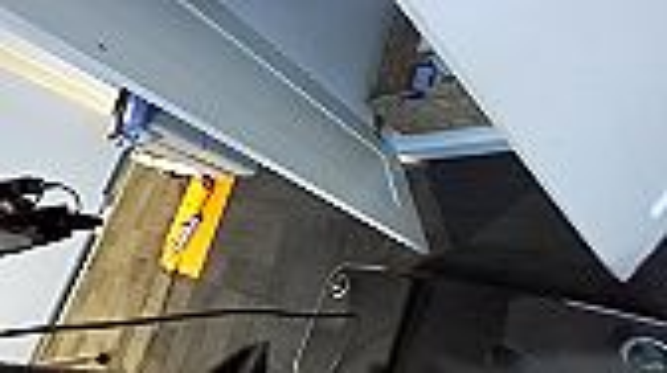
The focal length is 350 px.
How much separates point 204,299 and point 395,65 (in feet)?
4.497

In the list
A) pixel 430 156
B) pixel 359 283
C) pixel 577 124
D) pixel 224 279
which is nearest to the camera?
pixel 577 124

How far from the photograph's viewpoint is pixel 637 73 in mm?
368

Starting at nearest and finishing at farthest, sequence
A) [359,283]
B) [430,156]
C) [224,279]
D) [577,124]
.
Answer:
[577,124] → [359,283] → [430,156] → [224,279]

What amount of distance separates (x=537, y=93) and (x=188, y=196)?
2222 millimetres

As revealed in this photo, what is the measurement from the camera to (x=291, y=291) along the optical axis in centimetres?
132.8

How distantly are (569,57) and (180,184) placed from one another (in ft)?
8.189

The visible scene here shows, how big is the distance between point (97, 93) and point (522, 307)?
230.7 centimetres

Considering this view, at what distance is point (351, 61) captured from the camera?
1.073m

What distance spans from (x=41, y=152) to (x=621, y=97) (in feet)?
8.030

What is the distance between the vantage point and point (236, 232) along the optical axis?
1.757m

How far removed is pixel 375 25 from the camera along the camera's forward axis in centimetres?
115.8

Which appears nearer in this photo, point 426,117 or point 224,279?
point 426,117

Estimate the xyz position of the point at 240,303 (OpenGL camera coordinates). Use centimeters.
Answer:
(-36.8, -49.8, -151.3)

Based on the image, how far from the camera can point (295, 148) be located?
72.5 centimetres

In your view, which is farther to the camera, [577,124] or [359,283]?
[359,283]

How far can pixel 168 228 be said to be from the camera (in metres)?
2.277

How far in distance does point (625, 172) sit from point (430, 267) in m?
0.606

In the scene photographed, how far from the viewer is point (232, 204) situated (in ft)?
6.235

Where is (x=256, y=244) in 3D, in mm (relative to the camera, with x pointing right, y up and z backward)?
(-316, -252, -1604)

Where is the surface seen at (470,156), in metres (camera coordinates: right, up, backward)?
(0.450, 0.102, -1.065)

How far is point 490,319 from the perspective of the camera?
637mm

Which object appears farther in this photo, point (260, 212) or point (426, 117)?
point (260, 212)
